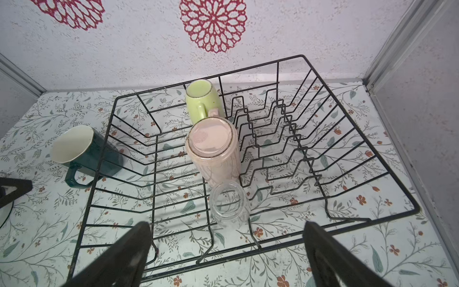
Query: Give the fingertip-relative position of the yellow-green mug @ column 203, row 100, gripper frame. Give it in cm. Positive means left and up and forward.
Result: (4.5, 1.0, 25.6)
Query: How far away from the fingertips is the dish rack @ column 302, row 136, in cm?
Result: 35.9
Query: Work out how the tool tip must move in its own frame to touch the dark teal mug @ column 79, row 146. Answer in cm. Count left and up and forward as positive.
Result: (30.5, -7.2, 23.1)
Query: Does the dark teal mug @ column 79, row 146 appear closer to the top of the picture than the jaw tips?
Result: yes
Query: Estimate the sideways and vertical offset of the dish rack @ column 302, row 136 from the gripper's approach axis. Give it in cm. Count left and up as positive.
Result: (-18.8, -8.6)
